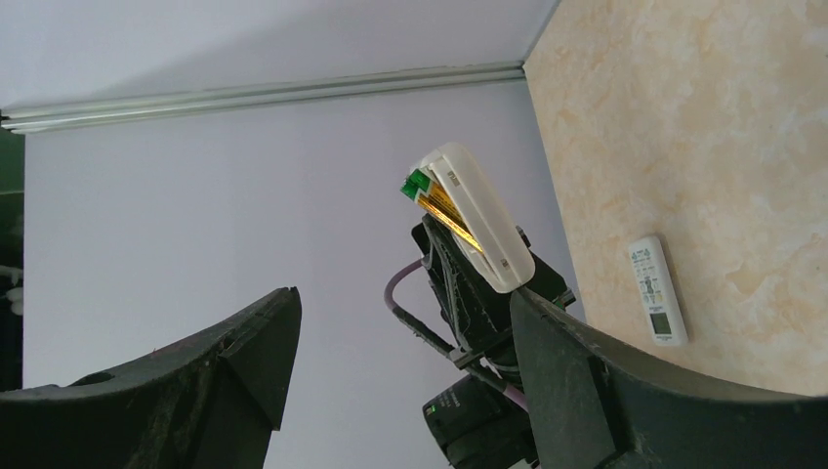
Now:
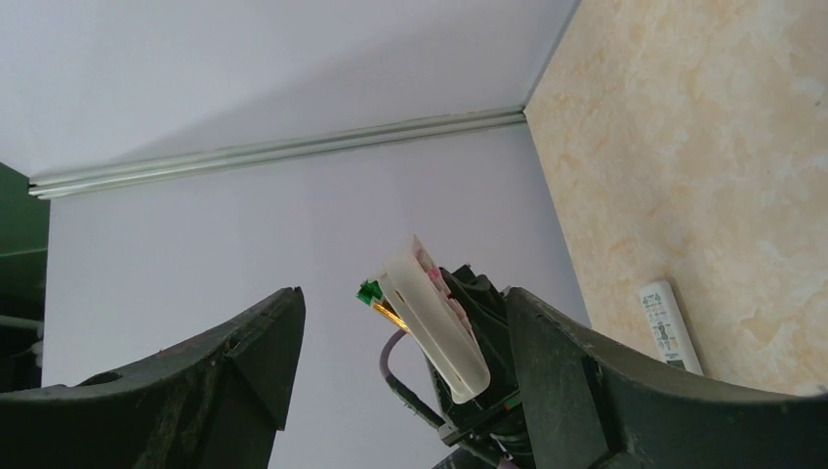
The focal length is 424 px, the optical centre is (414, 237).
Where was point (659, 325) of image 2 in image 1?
[646, 280]
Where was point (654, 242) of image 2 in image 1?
[647, 199]
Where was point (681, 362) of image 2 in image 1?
[664, 315]
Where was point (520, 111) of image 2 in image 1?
[519, 67]
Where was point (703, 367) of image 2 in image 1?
[685, 320]
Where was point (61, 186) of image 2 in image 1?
[36, 120]
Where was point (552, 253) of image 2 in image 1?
[542, 212]
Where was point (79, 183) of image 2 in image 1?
[57, 118]
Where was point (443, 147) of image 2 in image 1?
[439, 99]
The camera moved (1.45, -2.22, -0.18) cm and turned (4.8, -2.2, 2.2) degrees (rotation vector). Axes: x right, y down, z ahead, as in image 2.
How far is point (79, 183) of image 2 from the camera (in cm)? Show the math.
In image 1: (57, 118)
Lens distortion: small
With the camera's turn undone = (57, 118) rotated by (-4.8, 2.2, -2.2) degrees = (87, 171)
Parallax in y = 171 - 183 = -12 px
Pixels from centre = 171 - 237 = -66 px
Depth = (focal length × move down - pixels from centre × move ahead) / parallax = (424 × (-2.22) - (-66) × (-0.18)) / (-12) = (-941.28 - 11.88) / (-12) = -953.16 / (-12) = 79.4 cm
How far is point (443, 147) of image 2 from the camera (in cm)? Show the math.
In image 1: (439, 99)
Lens distortion: small
With the camera's turn undone = (439, 99) rotated by (-4.8, 2.2, -2.2) degrees = (450, 136)
Parallax in y = 136 - 147 = -11 px
Pixels from centre = 136 - 237 = -101 px
Depth = (focal length × move down - pixels from centre × move ahead) / parallax = (424 × (-2.22) - (-101) × (-0.18)) / (-11) = (-941.28 - 18.18) / (-11) = -959.46 / (-11) = 87.2 cm
